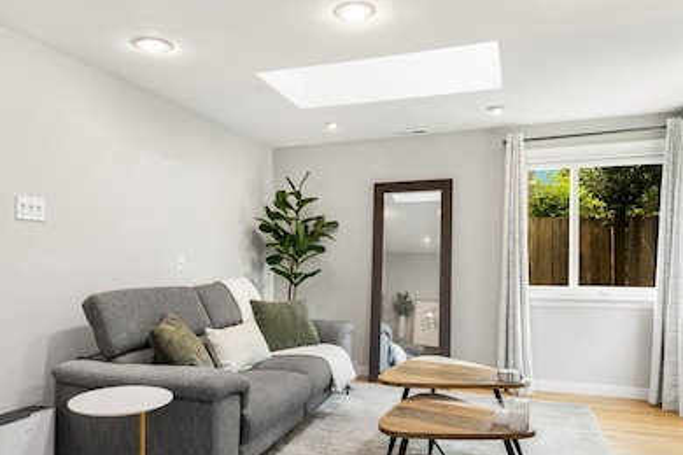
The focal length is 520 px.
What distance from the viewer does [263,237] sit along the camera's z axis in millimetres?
5274

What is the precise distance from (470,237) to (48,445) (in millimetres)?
3687

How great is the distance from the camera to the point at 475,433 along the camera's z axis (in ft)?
7.63

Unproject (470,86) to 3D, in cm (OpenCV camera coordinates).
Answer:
(88, -96, 378)

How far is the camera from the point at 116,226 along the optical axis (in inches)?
127

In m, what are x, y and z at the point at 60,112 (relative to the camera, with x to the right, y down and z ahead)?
(-1.56, -0.63, 2.85)

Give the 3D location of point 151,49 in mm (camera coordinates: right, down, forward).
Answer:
(-1053, -971, 2905)

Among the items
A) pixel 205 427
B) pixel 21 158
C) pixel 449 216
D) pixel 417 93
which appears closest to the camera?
pixel 205 427

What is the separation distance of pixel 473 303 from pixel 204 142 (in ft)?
8.97

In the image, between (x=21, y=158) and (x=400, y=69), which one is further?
(x=400, y=69)

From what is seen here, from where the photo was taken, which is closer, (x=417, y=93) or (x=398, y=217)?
(x=417, y=93)

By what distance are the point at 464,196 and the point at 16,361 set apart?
12.3ft

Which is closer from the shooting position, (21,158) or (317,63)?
(21,158)

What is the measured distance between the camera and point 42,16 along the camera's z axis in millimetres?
2478

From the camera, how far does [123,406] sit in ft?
6.32

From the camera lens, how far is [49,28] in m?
2.61

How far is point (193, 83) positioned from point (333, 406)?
2.56m

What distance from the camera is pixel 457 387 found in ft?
9.67

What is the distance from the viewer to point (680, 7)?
2.58 metres

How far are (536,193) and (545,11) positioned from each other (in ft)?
8.27

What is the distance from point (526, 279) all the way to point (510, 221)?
20.0 inches

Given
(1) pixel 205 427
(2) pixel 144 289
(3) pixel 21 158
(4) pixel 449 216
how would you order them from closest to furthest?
(1) pixel 205 427 < (3) pixel 21 158 < (2) pixel 144 289 < (4) pixel 449 216

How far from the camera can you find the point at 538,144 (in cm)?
467
